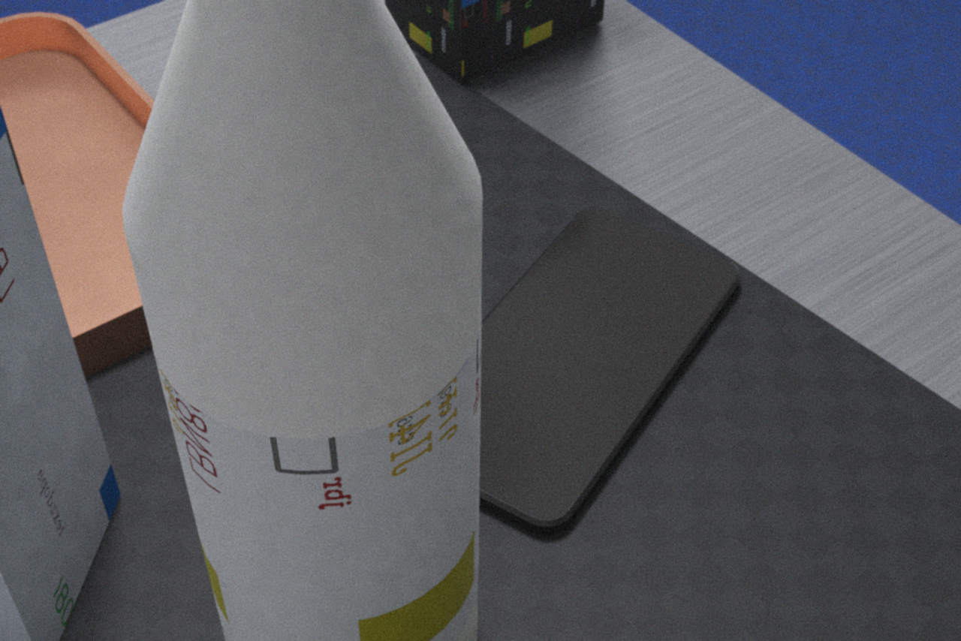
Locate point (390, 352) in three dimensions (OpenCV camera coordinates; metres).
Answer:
(-0.018, 0.007, 0.269)

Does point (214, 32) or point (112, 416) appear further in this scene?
point (112, 416)

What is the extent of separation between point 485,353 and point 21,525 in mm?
181

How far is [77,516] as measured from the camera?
41.8cm

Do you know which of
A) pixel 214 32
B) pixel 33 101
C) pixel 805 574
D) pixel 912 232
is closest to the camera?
pixel 214 32

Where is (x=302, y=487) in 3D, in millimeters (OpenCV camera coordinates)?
(-39, 37, 293)

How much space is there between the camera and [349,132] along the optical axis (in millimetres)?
245

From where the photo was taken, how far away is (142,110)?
0.586 m

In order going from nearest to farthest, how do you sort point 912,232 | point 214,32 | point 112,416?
1. point 214,32
2. point 112,416
3. point 912,232

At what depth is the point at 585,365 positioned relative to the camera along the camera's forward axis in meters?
0.488

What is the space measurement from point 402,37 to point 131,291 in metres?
0.292

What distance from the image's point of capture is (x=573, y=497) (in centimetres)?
44.6

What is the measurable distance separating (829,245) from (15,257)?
1.091 ft

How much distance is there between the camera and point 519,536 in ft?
1.459

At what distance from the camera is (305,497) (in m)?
0.295

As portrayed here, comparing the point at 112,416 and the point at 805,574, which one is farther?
the point at 112,416

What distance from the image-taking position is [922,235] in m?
0.554

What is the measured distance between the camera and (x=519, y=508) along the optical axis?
1.452ft

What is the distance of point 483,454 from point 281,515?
164mm

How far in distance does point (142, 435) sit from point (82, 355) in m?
0.040

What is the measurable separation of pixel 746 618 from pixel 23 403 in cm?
23.1

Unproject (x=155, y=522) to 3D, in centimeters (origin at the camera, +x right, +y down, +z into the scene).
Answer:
(-11.0, 6.8, 44.7)

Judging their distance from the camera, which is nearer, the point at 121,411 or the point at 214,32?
the point at 214,32
